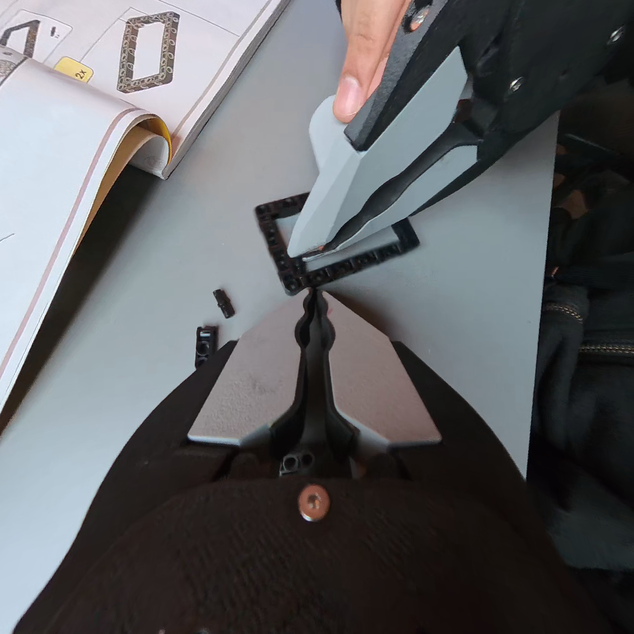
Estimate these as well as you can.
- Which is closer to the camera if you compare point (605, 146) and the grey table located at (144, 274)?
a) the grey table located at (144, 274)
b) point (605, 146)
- a)
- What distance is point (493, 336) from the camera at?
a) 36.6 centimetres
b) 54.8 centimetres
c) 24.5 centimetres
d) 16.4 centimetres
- d)
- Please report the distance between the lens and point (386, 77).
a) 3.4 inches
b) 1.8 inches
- a)
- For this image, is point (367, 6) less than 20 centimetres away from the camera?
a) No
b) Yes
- b)
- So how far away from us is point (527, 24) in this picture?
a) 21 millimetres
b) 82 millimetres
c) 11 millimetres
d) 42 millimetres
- b)
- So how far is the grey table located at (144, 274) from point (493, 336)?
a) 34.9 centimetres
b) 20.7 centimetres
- b)
